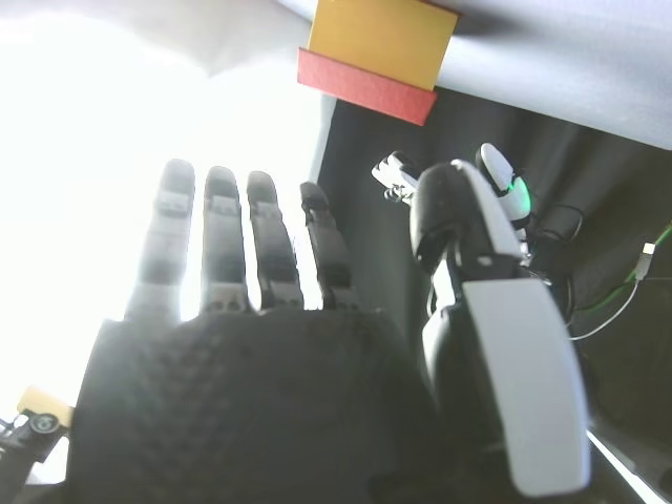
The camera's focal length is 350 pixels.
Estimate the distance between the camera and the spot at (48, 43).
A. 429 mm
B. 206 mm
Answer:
A.
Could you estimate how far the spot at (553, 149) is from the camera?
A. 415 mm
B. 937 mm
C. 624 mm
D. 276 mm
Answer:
B.
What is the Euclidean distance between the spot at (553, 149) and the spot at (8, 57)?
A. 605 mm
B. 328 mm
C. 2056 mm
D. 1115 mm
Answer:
D.
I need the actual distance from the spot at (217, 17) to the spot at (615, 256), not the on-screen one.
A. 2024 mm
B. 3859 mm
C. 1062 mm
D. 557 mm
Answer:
C.
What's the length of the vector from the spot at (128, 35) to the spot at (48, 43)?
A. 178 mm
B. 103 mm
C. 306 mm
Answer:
B.
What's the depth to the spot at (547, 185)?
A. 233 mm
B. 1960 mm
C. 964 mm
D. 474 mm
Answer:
C.
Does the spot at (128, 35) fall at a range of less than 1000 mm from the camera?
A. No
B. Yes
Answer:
B.
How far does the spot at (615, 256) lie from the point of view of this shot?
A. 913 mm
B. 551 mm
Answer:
A.
